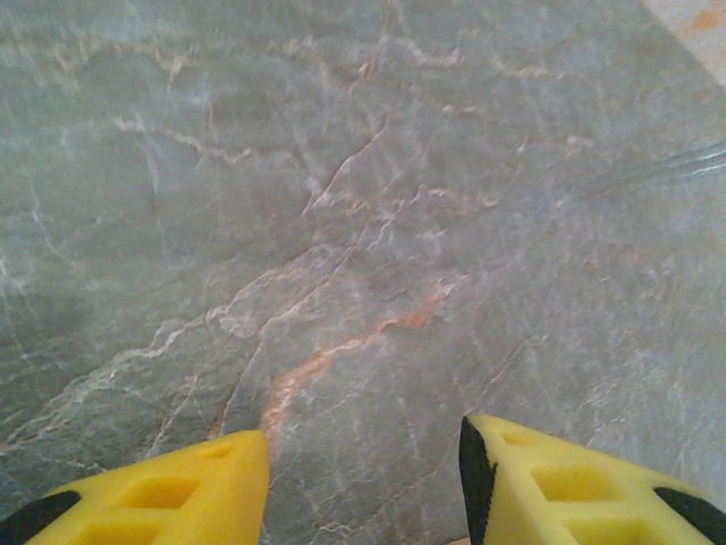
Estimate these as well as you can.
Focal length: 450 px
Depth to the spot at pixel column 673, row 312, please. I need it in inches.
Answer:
12.2 inches
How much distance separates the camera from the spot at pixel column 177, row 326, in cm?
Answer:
10.9 centimetres
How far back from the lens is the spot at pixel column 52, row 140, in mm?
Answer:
98 millimetres
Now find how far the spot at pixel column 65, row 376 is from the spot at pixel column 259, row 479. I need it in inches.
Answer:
1.9 inches
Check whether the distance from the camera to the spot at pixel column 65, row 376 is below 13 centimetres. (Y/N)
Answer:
Y
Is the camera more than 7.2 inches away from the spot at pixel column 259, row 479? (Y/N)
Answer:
N
